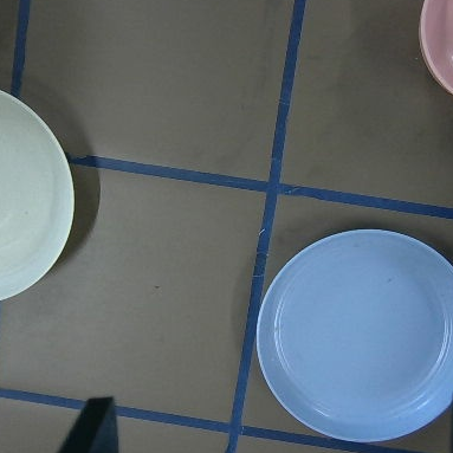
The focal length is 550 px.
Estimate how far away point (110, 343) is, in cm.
52.9
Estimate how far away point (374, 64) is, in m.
0.487
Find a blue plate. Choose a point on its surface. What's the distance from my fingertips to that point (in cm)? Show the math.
Where the fingertips would meet: pixel (280, 407), depth ≈ 16.0 cm
Blue plate: pixel (368, 328), depth ≈ 51.4 cm
Ahead = object depth - fingertip depth = 51.4 - 16.0 = 35.4 cm
Right of the fingertips ≈ 10.8 cm
Down from the fingertips ≈ 5.3 cm
Straight-line distance = √(ahead² + right² + down²) = √(35.4² + 10.8² + 5.3²) = 37.4 cm
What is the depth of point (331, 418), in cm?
51.9
